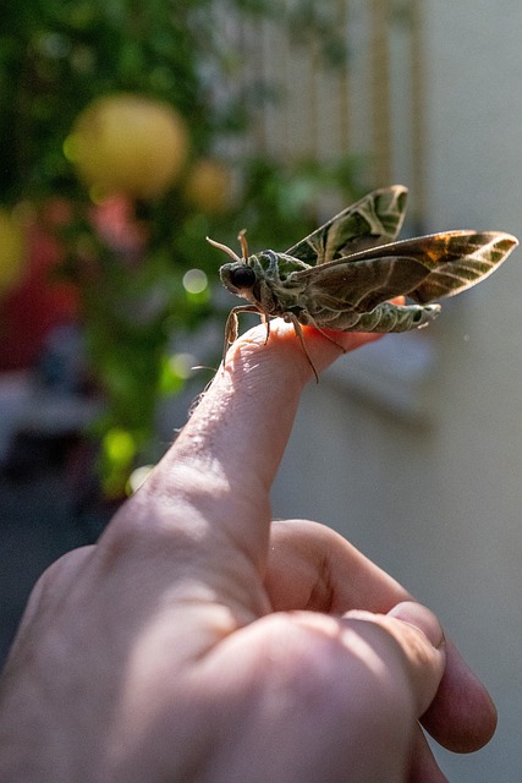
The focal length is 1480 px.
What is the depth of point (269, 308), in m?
0.282
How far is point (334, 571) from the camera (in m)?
0.271
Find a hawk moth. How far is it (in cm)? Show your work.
Pixel: (361, 270)
Edges: (229, 290), (515, 246)
Apparent size = sqrt((515 - 229)^2 + (290 - 246)^2) = 289 px
Actual size ≈ 5.4 cm
Distance = focal length * actual size / apparent size = 1480 * 5.4 / 289 = 27.7 cm
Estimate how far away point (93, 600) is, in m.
0.218
